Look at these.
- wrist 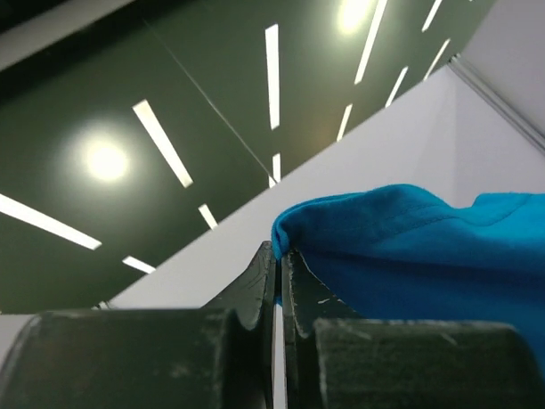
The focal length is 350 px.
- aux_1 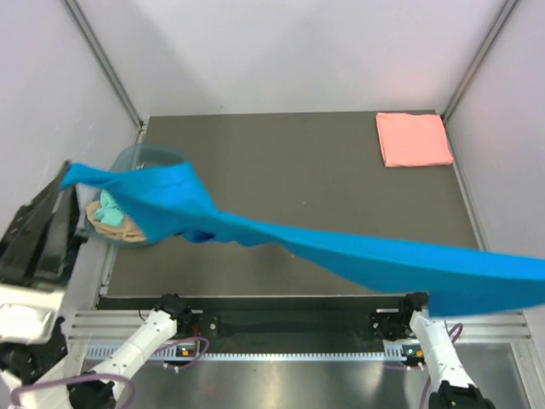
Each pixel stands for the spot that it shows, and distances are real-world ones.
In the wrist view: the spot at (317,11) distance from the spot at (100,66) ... 120 centimetres.
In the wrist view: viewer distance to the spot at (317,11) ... 194 centimetres.
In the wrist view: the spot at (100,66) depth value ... 174 centimetres.
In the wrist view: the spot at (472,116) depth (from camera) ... 100 centimetres.
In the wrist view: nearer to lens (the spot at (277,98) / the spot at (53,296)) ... The spot at (277,98).
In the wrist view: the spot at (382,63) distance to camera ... 248 centimetres.
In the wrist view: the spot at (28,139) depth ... 178 centimetres.
